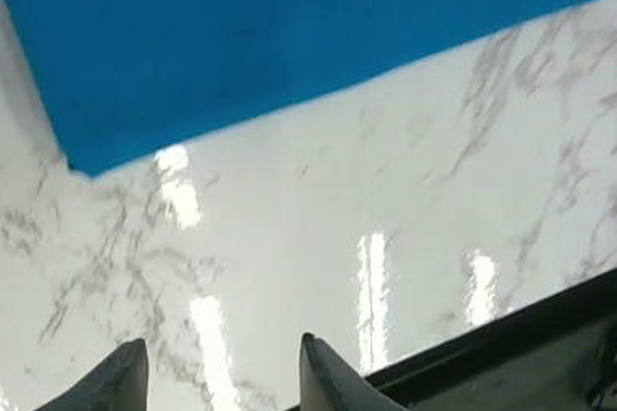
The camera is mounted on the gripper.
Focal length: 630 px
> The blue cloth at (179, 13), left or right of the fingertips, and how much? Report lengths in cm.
Roughly 1.2 cm to the left.
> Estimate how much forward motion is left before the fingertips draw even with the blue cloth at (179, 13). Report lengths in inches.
3.8 in or so.
